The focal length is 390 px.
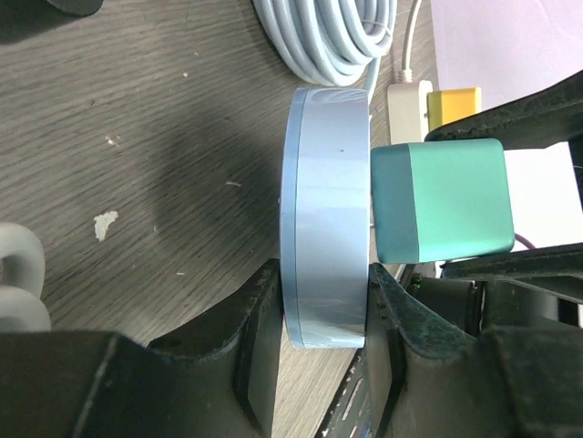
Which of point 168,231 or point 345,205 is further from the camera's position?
point 168,231

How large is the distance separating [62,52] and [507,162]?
0.615 meters

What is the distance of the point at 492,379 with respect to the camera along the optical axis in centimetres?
3.4

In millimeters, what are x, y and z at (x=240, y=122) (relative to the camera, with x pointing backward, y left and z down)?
(-190, 23, -46)

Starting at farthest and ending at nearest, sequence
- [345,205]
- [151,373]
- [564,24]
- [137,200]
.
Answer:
[564,24] → [137,200] → [345,205] → [151,373]

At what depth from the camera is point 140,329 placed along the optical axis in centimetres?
14.6

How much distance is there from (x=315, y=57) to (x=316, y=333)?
0.440ft

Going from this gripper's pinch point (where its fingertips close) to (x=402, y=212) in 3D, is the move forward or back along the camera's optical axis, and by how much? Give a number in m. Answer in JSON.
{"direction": "back", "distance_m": 0.021}

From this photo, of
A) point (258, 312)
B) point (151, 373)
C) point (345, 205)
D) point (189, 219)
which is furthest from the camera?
point (189, 219)

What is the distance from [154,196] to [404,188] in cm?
9.0

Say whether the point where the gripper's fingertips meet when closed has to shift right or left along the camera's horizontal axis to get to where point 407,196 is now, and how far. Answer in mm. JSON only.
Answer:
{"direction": "right", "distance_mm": 27}

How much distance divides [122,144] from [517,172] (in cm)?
60.8

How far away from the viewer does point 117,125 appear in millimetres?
138

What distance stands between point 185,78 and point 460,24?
0.491 m

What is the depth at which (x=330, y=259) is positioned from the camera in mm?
117

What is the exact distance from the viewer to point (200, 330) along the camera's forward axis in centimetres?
8.1

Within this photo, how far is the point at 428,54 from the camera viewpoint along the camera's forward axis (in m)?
0.486

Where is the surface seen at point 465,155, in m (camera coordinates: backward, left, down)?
(-0.127, -0.058, -0.021)

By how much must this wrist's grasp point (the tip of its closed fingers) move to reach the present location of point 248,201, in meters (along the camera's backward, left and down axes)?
(-0.046, 0.032, -0.027)

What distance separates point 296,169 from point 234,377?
0.223 ft

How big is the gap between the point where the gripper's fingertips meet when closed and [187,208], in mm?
59

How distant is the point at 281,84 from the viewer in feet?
0.711

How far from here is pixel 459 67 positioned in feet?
1.782

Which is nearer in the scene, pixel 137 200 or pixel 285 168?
pixel 285 168

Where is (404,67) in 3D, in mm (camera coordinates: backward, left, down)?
(-363, -106, -142)

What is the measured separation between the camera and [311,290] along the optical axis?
0.121m

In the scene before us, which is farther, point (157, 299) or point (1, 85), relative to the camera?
point (157, 299)
